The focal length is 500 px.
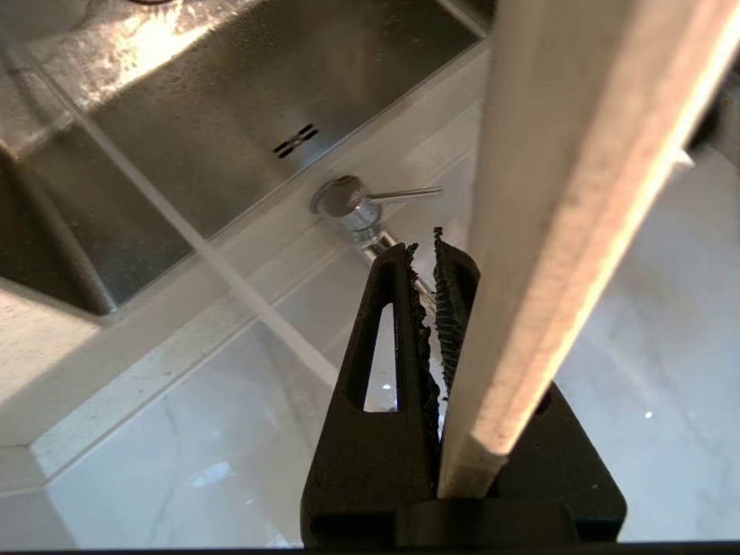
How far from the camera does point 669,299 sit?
525mm

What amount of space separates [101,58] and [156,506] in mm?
445

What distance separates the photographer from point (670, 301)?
523 mm

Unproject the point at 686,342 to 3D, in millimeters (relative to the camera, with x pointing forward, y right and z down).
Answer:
(511, 332, 68)

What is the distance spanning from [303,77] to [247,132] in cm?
8.5

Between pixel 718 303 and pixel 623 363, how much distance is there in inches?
4.98

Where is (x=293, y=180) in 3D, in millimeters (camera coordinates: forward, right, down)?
(507, -78, -98)

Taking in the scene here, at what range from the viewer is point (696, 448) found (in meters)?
0.49

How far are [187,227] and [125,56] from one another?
0.18 meters

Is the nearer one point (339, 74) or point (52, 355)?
point (52, 355)

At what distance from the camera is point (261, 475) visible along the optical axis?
50.5 centimetres

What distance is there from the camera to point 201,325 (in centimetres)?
55.2

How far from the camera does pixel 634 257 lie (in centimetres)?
54.4

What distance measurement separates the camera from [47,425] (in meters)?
0.51

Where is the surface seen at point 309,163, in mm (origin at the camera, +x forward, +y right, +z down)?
(511, -62, -116)

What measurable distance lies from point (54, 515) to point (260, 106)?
0.47 meters

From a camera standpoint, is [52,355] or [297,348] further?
[297,348]

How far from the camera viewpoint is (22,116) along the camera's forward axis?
46.9 centimetres

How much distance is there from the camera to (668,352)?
509mm

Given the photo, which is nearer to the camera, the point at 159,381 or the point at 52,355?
the point at 52,355

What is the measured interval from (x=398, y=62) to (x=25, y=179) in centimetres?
39.6
